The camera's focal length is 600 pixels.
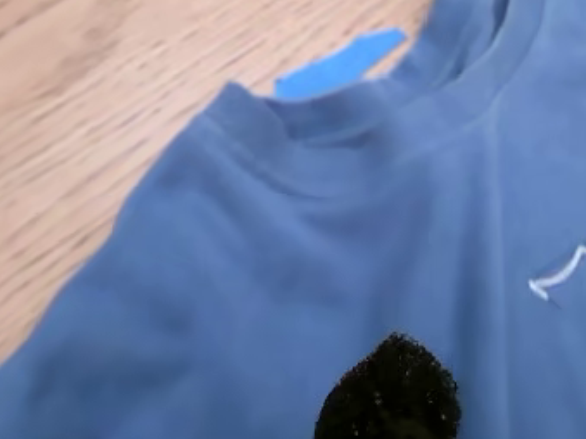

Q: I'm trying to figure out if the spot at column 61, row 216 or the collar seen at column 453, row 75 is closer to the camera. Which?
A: the spot at column 61, row 216
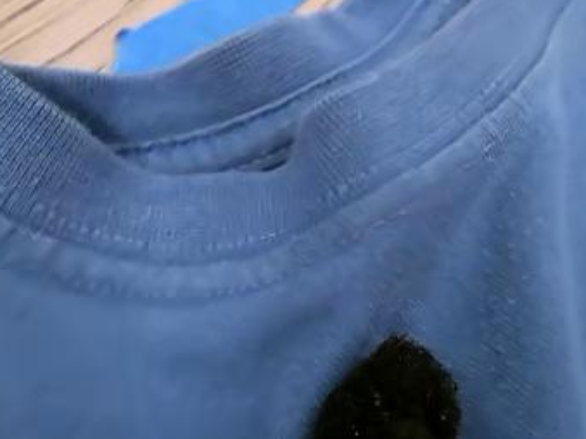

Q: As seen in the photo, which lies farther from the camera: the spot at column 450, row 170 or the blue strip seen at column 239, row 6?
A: the blue strip seen at column 239, row 6
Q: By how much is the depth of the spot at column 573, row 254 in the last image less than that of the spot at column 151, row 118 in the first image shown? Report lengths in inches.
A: 4.5 inches
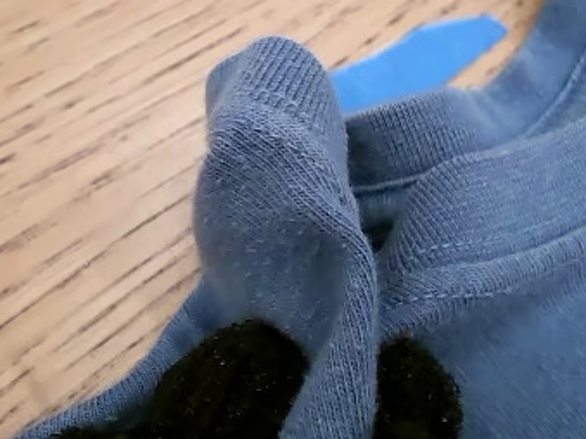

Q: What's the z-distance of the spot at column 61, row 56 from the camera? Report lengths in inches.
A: approximately 4.4 inches
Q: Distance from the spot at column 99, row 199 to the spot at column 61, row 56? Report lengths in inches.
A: approximately 1.2 inches
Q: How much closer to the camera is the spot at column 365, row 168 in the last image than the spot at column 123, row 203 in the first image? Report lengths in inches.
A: 3.6 inches
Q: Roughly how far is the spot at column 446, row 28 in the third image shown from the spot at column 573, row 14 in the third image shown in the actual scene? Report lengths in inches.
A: approximately 1.0 inches
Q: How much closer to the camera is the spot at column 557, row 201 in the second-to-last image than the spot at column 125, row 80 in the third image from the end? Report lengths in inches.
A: 4.7 inches
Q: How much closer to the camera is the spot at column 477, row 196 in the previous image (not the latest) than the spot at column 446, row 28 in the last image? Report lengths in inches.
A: 1.3 inches
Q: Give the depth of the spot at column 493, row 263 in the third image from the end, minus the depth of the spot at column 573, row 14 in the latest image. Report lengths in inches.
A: 2.9 inches
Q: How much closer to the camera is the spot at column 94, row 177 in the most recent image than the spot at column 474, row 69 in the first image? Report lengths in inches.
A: 4.6 inches
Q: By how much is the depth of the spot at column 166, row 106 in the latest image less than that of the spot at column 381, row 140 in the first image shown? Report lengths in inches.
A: 3.7 inches
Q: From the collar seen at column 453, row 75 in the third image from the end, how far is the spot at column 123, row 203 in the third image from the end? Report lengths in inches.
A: approximately 5.1 inches
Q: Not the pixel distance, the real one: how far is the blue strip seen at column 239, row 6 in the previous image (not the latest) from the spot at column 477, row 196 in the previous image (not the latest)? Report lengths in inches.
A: approximately 2.3 inches
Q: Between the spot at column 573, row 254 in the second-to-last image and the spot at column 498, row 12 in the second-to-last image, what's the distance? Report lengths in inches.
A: approximately 1.8 inches
